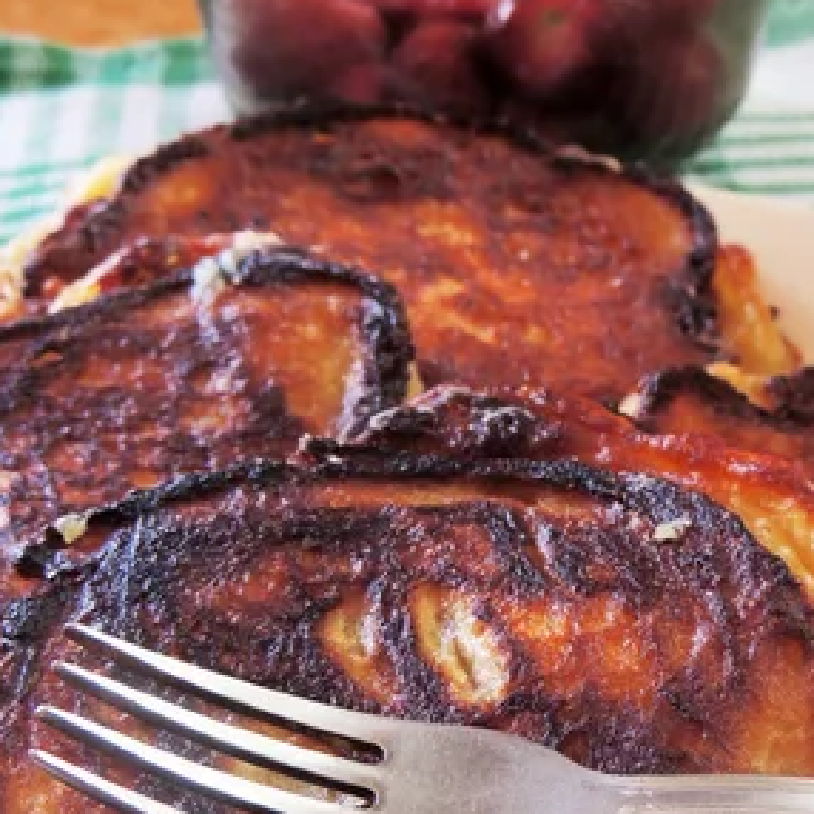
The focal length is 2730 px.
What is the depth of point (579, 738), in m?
0.295
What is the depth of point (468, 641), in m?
0.303
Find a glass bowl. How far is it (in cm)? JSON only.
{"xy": [502, 24], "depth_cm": 43.0}
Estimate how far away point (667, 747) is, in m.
0.295
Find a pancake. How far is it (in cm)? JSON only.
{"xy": [453, 246], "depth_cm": 38.8}
